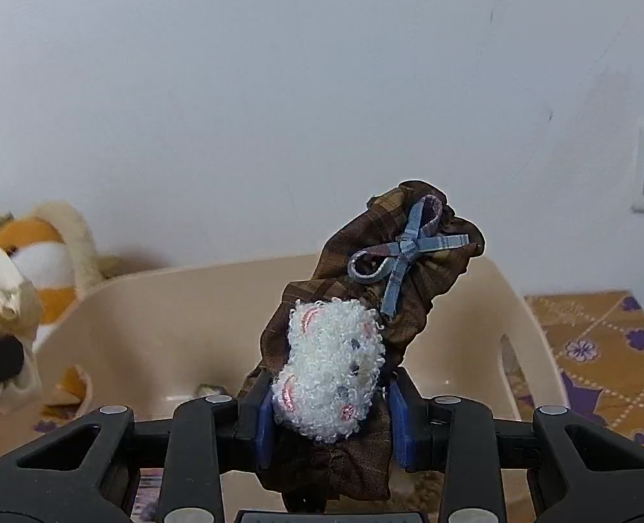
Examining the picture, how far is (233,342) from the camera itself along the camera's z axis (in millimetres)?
368

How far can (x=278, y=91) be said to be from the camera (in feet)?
1.316

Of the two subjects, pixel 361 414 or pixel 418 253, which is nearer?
pixel 361 414

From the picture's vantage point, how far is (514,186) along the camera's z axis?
1.335 feet

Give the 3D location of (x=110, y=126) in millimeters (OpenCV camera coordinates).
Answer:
(-212, -136, 438)

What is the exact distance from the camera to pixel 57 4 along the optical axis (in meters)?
0.380

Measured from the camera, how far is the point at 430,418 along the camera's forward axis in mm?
101

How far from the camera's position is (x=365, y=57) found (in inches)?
14.76

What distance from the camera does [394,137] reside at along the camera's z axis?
1.327 feet

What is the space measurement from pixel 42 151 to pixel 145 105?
0.149 meters

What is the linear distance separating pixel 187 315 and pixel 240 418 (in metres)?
0.270

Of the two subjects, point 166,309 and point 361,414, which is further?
point 166,309

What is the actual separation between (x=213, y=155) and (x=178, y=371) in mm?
199

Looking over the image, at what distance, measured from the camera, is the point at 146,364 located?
37.4 centimetres

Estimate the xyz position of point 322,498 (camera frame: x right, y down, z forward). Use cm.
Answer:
(0.0, 6.3, 11.9)

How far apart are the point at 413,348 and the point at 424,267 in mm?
218
